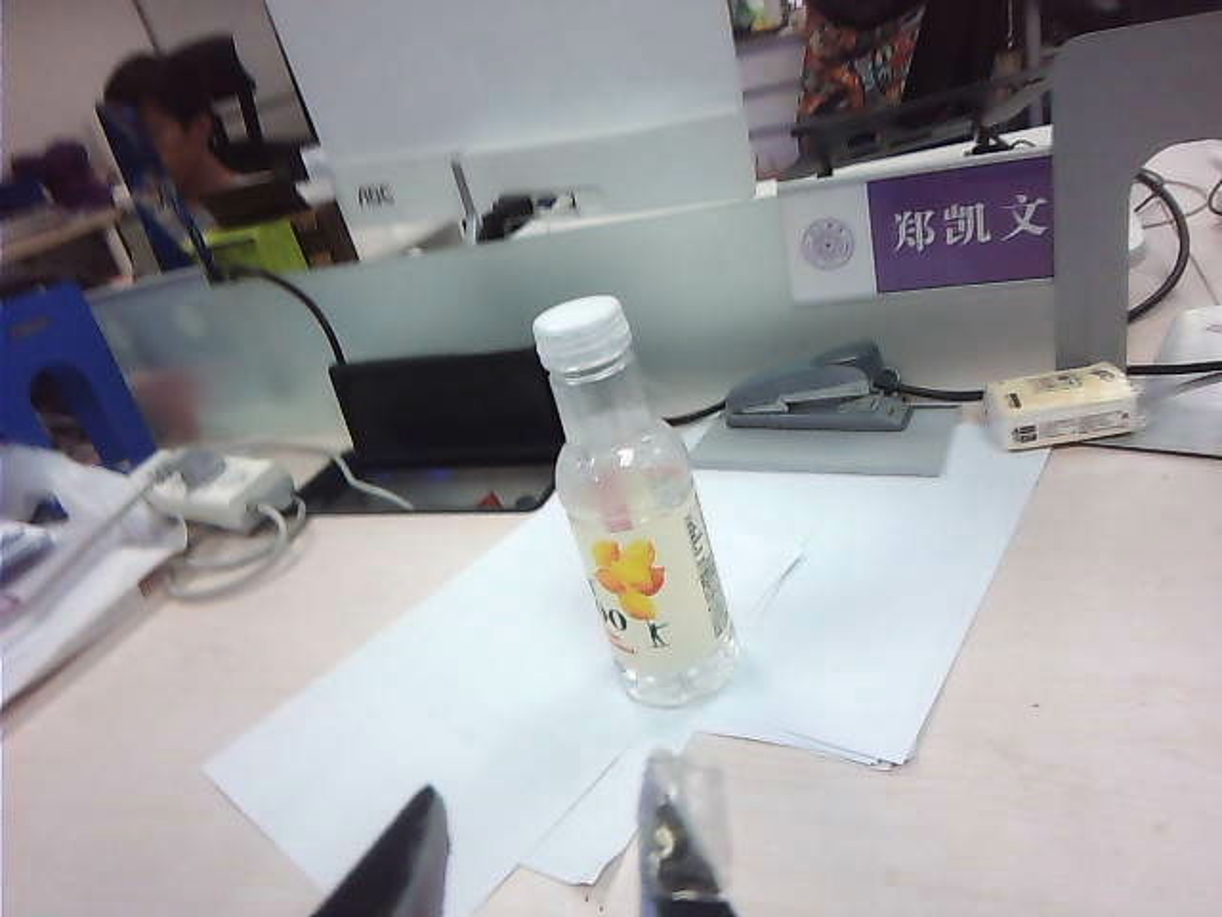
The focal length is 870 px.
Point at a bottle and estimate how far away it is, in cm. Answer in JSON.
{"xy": [625, 488], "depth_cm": 38.1}
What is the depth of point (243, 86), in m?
2.171
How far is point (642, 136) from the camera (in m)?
0.751
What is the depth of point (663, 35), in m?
0.704
